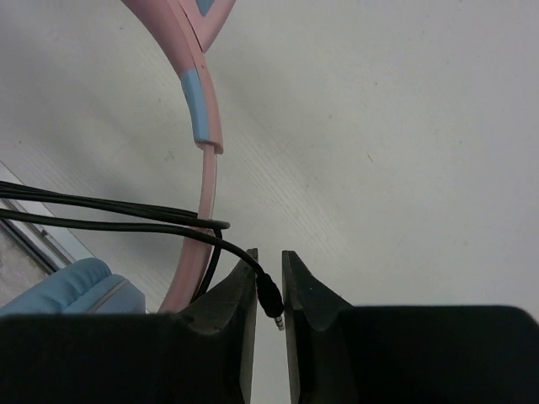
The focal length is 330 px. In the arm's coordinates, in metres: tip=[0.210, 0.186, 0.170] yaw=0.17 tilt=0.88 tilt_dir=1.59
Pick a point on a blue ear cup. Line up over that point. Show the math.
Blue ear cup: pixel (67, 285)
Going straight down, the gripper lands at: (239, 231)
Gap right in the image ≈ -0.070 m
Gap up in the image ≈ -0.003 m
Image right, in the arm's axes = (cos(yaw), sin(yaw)) = (cos(0.17), sin(0.17)) = (0.986, 0.169)
Image up, in the arm's axes = (-sin(yaw), cos(yaw)) = (-0.169, 0.986)
Move = gap right · image right + gap up · image up = -0.070 · (0.986, 0.169) + (-0.003) · (-0.169, 0.986) = (-0.069, -0.015) m
Goal = tip + move = (0.210, 0.186) + (-0.069, -0.015) = (0.141, 0.171) m
Distance to move = √((-0.069)² + (-0.015)²) = 0.071 m
Lined up before the move (within 0.02 m)? 0.071 ≥ 0.02, so no
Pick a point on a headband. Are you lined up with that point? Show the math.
Headband: pixel (202, 101)
Going straight down, the gripper lands at: (239, 231)
Gap right in the image ≈ -0.027 m
Gap up in the image ≈ 0.054 m
Image right, in the arm's axes = (cos(yaw), sin(yaw)) = (cos(0.17), sin(0.17)) = (0.986, 0.169)
Image up, in the arm's axes = (-sin(yaw), cos(yaw)) = (-0.169, 0.986)
Move = gap right · image right + gap up · image up = -0.027 · (0.986, 0.169) + 0.054 · (-0.169, 0.986) = (-0.036, 0.049) m
Goal = tip + move = (0.210, 0.186) + (-0.036, 0.049) = (0.174, 0.235) m
Distance to move = √((-0.036)² + 0.049²) = 0.061 m
Lined up (within 0.02 m)? 0.061 ≥ 0.02, so no
